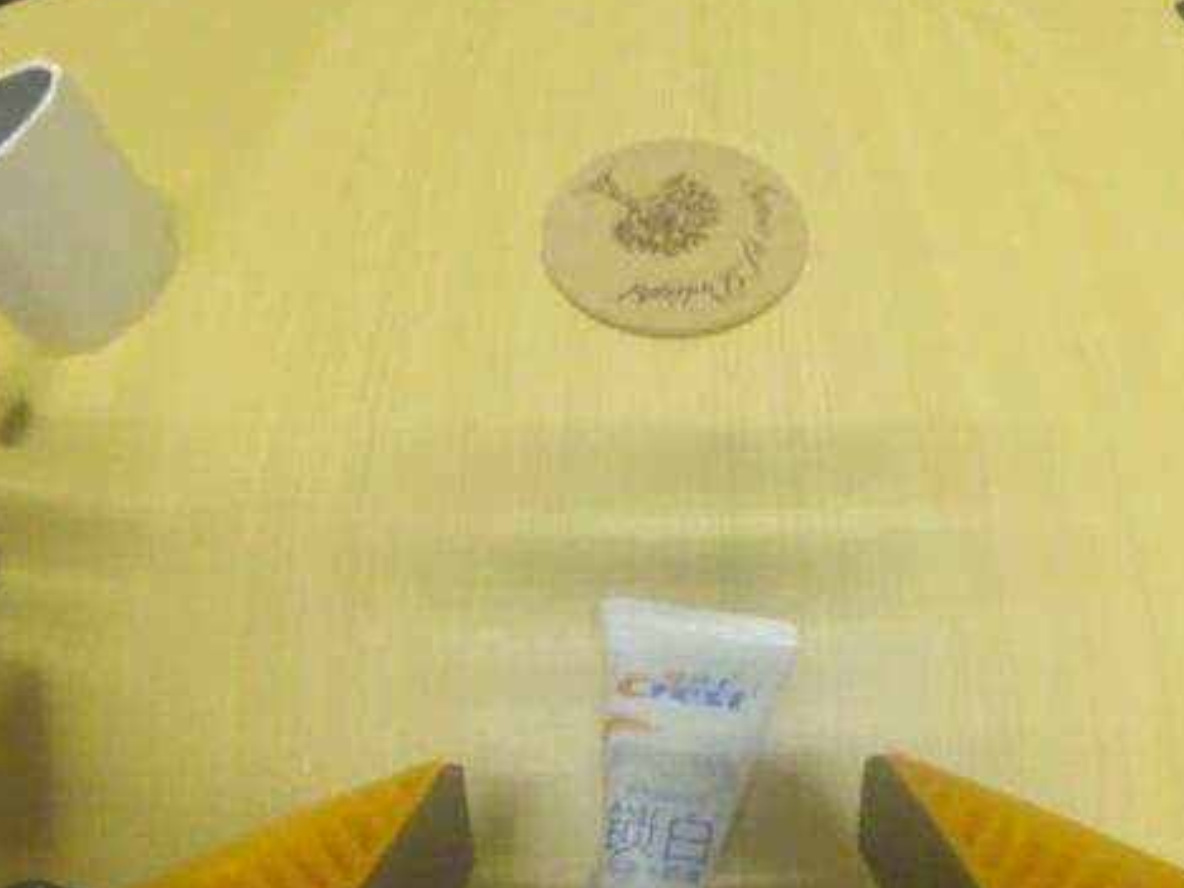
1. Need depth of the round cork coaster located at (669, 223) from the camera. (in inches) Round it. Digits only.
12
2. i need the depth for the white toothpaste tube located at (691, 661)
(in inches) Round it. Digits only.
8
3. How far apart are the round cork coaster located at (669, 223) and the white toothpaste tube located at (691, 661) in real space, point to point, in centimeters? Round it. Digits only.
18
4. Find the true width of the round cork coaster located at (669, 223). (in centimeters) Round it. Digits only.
10
